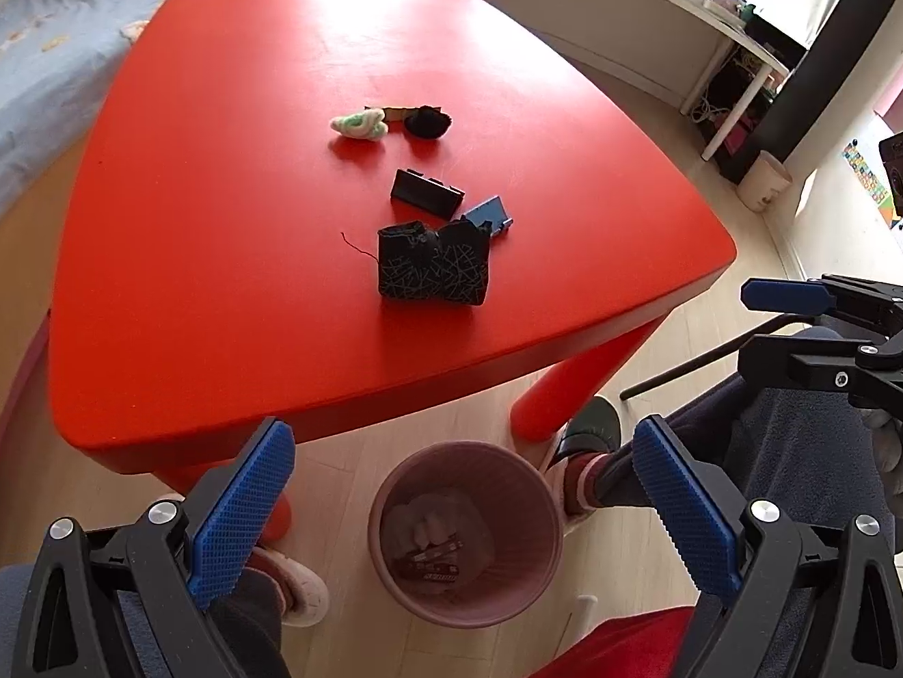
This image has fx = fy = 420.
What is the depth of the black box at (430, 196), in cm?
25.8
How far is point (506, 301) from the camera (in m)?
0.224
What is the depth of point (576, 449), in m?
0.614
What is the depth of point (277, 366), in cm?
17.1
